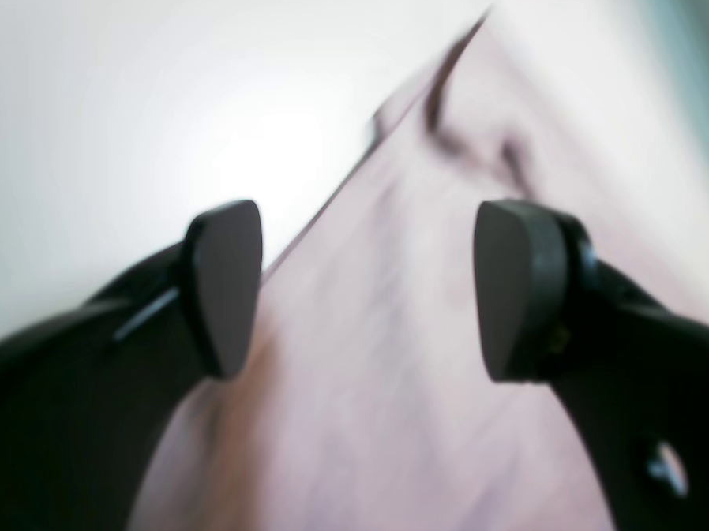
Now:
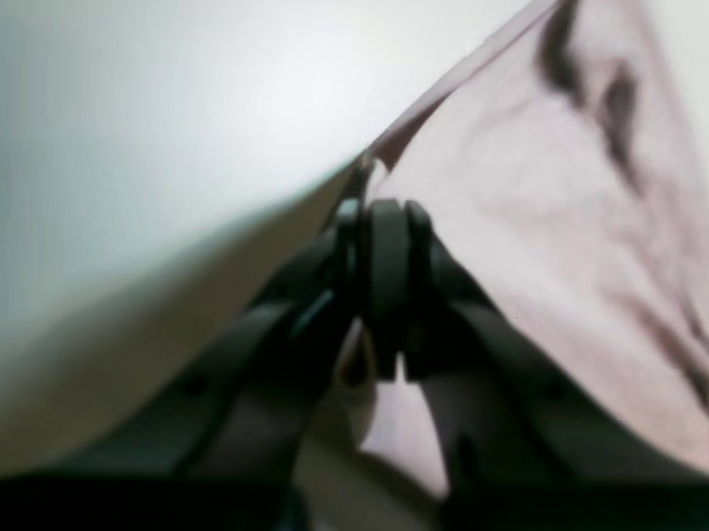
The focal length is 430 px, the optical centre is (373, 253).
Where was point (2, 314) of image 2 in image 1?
out of view
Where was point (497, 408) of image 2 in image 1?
on the gripper
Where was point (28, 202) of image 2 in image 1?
out of view
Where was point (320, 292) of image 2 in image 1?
on the gripper
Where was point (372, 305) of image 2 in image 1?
moved
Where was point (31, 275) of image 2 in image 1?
out of view
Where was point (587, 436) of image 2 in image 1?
on the gripper
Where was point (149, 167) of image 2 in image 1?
out of view
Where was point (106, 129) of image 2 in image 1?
out of view
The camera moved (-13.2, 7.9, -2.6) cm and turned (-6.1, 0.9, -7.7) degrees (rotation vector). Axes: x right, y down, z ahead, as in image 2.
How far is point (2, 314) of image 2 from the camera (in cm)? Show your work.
In image 1: out of view, so can't triangulate
Estimated depth ≈ 12.6 cm
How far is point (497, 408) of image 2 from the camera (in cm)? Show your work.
In image 1: it moves with the camera, so can't triangulate
Estimated depth ≈ 6.6 cm
